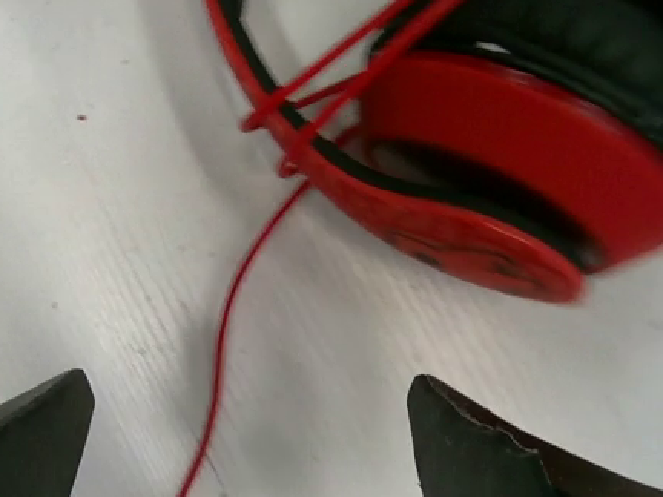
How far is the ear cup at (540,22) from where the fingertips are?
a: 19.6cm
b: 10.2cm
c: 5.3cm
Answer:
b
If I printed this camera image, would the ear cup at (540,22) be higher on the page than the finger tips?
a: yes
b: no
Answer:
a
